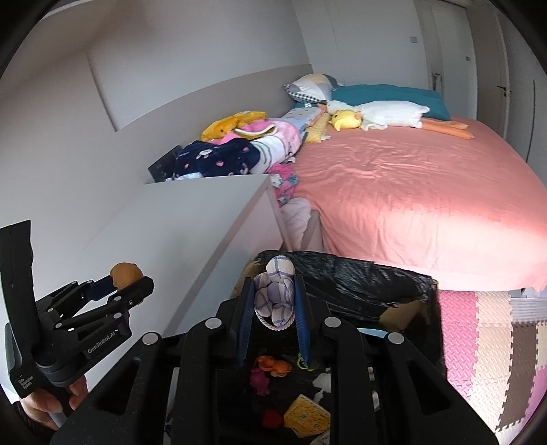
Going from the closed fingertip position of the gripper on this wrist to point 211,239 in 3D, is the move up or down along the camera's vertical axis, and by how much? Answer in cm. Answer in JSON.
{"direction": "up", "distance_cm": 2.5}

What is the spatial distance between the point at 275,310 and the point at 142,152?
0.735 metres

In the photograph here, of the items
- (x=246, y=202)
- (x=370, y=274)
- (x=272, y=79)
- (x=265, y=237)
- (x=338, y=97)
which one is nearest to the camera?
(x=370, y=274)

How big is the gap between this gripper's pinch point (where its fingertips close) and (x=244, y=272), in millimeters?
238

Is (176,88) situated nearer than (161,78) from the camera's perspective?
No

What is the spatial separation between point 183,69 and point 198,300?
36.00 inches

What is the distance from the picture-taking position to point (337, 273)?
0.334m

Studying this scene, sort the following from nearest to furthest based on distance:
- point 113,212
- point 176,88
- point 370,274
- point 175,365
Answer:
point 175,365, point 370,274, point 113,212, point 176,88

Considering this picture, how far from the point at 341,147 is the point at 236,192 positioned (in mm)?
873

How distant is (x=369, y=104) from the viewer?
116.7cm

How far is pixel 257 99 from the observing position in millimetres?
1154

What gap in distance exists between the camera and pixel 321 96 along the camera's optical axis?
56.79 inches

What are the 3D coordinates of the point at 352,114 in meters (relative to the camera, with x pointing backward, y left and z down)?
(-1.159, -0.512, -0.770)

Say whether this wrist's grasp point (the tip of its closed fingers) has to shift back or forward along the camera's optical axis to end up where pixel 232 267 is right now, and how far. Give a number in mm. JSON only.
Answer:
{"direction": "forward", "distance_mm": 201}

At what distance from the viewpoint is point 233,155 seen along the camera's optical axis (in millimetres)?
587

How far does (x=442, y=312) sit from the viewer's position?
0.704m

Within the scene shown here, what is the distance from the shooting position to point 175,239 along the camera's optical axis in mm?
329

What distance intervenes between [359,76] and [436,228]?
239.2 centimetres

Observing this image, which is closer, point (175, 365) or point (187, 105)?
point (175, 365)

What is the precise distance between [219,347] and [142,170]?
2.423 ft

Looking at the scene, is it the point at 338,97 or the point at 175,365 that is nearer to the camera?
the point at 175,365

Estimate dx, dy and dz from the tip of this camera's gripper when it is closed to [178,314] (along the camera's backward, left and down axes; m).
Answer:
(-0.100, 0.122, 0.067)

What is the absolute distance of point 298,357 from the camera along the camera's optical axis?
1.319 feet

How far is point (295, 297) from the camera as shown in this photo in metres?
0.105

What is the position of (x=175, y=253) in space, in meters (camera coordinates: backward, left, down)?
(-0.303, 0.157, 0.035)

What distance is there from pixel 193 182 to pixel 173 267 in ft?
0.886

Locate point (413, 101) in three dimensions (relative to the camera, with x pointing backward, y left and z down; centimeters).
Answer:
(-110.2, -104.3, -97.8)
